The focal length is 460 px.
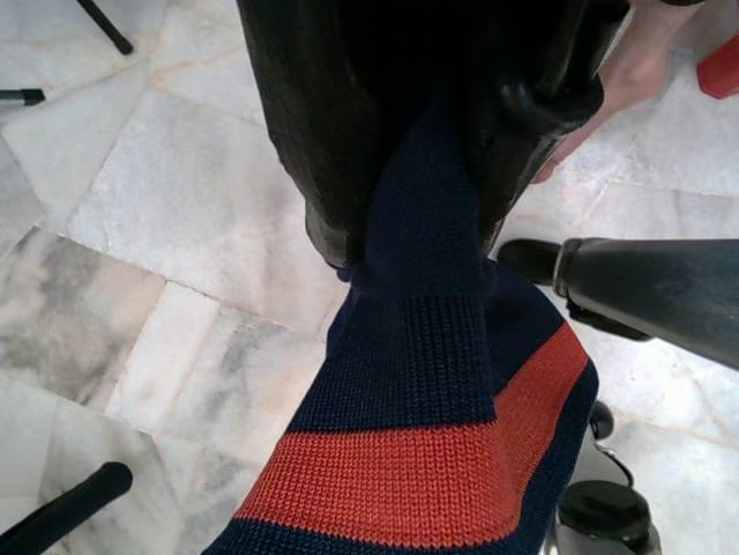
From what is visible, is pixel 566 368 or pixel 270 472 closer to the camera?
pixel 270 472

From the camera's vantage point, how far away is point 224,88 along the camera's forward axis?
75.4 cm

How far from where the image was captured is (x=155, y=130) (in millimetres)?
773

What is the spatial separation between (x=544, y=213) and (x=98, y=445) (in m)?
0.874

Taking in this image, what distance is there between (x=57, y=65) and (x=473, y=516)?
39.22 inches

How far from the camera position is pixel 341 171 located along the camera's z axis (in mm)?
62

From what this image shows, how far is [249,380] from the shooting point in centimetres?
79.2

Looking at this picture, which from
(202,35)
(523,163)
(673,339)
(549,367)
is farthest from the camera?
(202,35)

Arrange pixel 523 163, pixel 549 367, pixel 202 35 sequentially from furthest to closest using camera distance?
pixel 202 35, pixel 549 367, pixel 523 163

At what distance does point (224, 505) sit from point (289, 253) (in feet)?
1.540

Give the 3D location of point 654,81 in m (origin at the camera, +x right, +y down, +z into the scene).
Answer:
(0.335, -0.241, 0.534)

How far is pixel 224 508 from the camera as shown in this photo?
2.703 feet

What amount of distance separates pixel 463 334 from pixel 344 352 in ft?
0.069

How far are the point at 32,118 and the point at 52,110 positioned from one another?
0.133 feet

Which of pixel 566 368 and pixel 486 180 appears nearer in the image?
pixel 486 180

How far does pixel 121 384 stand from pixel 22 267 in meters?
0.279

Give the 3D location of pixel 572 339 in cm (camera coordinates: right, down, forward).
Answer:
(5.5, 1.4, 12.4)

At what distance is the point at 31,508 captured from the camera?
0.866 meters

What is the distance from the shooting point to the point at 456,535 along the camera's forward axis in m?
0.061

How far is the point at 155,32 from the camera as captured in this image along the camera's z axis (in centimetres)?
75.9

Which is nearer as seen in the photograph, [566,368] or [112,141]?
[566,368]

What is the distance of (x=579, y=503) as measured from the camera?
1.346ft

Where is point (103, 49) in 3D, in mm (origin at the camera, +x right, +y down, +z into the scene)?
(-449, -403, 770)
